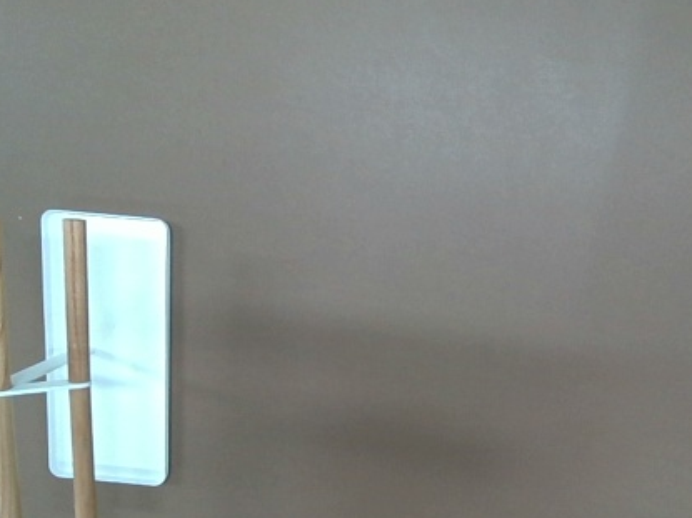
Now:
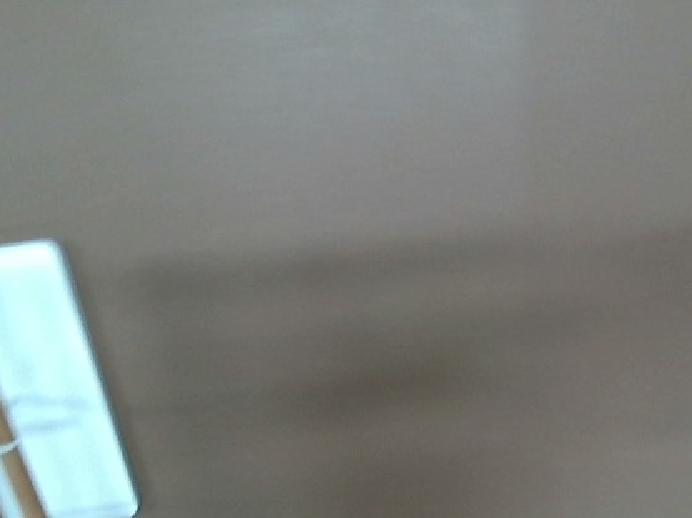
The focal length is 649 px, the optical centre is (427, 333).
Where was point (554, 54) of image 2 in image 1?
[641, 163]
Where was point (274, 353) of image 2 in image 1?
[326, 368]
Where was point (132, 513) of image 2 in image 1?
[160, 482]
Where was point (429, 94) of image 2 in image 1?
[522, 173]
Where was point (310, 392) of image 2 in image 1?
[349, 411]
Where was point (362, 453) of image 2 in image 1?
[381, 482]
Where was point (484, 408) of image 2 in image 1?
[504, 469]
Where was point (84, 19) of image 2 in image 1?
[249, 47]
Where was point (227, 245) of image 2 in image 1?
[312, 261]
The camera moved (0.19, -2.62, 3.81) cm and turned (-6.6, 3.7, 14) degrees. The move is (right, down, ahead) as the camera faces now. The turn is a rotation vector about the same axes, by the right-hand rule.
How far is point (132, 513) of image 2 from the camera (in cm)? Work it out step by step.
Same point in image 1: (160, 482)
Lens distortion: small
Without the rotation = (160, 482) rotated by (6.6, -3.7, -14) degrees = (153, 473)
Shift in y = 473 − 513 = -40 px
Pixels from centre = 473 − 333 = 140 px
Depth = (focal length × move down − pixels from centre × move ahead) ÷ shift = (649 × (-2.62) − 140 × 3.81) ÷ (-40) = (-1700.38 − 533.4) ÷ (-40) = -2233.78 ÷ (-40) = 55.8 cm
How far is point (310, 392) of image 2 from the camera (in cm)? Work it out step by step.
Same point in image 1: (349, 411)
Lens distortion: small
Without the rotation = (349, 411) rotated by (6.6, -3.7, -14) degrees = (320, 359)
Shift in y = 359 − 392 = -33 px
Pixels from centre = 359 − 333 = 26 px
Depth = (focal length × move down − pixels from centre × move ahead) ÷ shift = (649 × (-2.62) − 26 × 3.81) ÷ (-33) = (-1700.38 − 99.06) ÷ (-33) = -1799.44 ÷ (-33) = 54.5 cm
